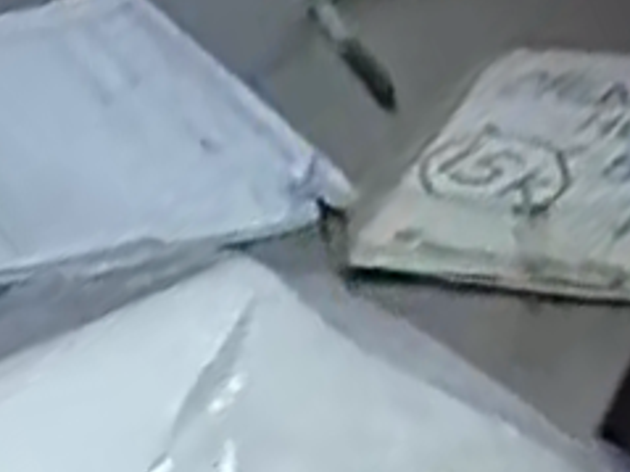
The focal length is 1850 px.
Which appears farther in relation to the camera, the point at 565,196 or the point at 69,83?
the point at 69,83

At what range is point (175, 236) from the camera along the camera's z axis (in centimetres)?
69.1

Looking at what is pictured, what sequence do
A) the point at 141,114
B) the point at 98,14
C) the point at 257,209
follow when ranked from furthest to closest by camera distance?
the point at 98,14
the point at 141,114
the point at 257,209

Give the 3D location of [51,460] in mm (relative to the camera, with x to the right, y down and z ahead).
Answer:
(-94, 80, 653)

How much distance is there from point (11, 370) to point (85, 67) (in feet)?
0.782

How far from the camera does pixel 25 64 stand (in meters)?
0.872

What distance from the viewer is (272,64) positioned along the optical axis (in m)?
0.930

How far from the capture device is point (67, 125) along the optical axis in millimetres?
807

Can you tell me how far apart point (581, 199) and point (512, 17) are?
0.858 ft

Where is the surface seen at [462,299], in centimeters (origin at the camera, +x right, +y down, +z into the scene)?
(5.4, 2.3, 68.0)

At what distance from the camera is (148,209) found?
714mm

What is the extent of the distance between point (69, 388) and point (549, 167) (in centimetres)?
20.5

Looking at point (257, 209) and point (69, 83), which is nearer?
point (257, 209)

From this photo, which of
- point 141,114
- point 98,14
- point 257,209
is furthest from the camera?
point 98,14

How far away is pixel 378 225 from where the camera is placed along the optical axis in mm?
717

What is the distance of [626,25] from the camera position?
33.84 inches

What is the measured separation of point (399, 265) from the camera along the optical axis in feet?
2.283

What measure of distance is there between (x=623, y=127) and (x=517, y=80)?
64mm

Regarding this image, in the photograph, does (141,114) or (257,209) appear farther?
(141,114)

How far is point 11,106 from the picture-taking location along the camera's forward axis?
2.722ft

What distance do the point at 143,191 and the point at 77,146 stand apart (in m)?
0.066

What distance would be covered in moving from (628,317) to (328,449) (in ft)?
0.518

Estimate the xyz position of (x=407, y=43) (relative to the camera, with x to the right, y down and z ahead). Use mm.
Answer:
(50, -104, 1016)
